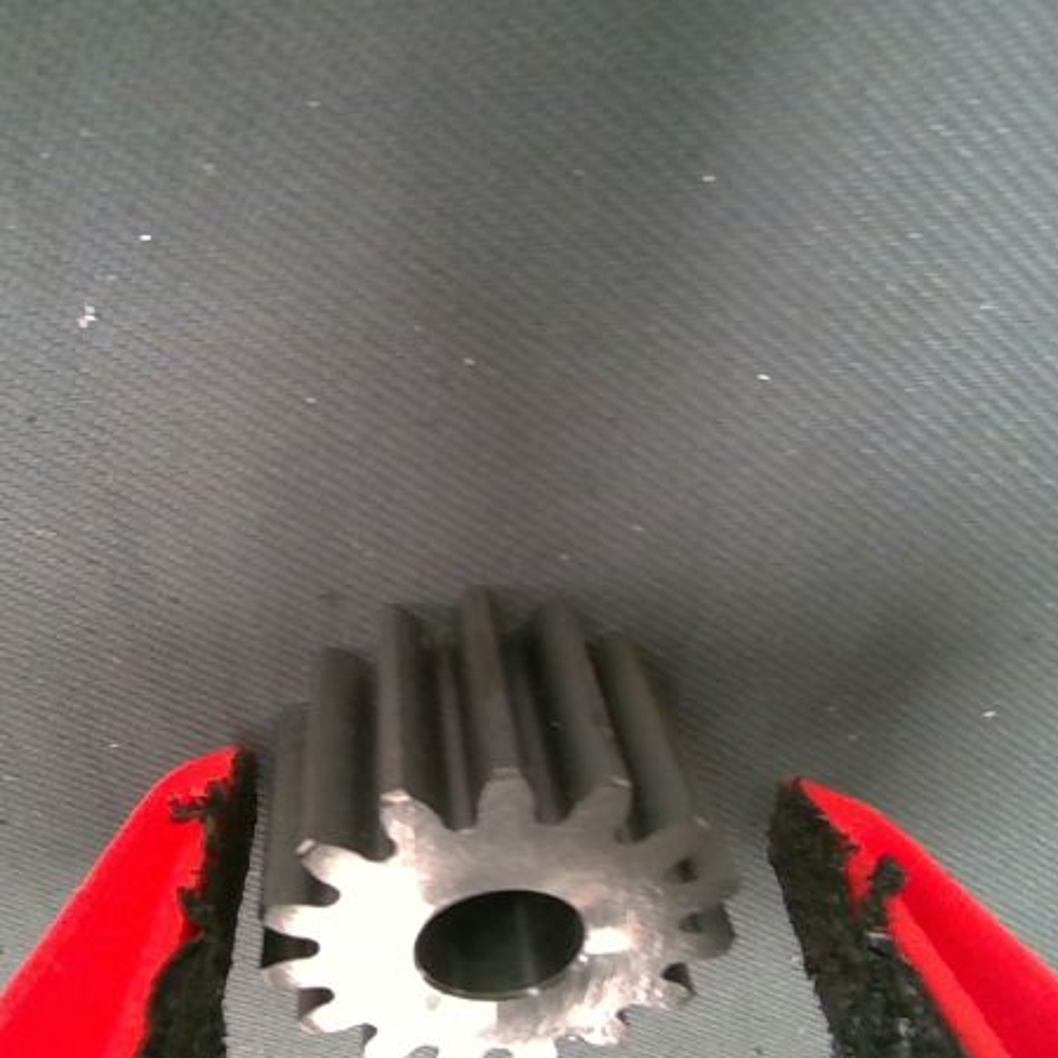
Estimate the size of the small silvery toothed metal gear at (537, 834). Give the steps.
Actual size ≈ 3.9 cm
Endpoints: (269, 823), (718, 843)
Size in the image = √((718 − 269)² + (843 − 823)²) = 449 px
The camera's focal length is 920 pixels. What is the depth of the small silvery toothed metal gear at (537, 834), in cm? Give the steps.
Distance = focal length × actual size ÷ size in the image = 920 × 3.9 ÷ 449 = 8.0 cm
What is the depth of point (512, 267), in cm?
7.1
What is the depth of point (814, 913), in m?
0.089
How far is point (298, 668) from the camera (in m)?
0.091
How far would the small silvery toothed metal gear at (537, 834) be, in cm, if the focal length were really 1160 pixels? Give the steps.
Distance = focal length × actual size ÷ size in the image = 1160 × 3.9 ÷ 449 = 10.1 cm
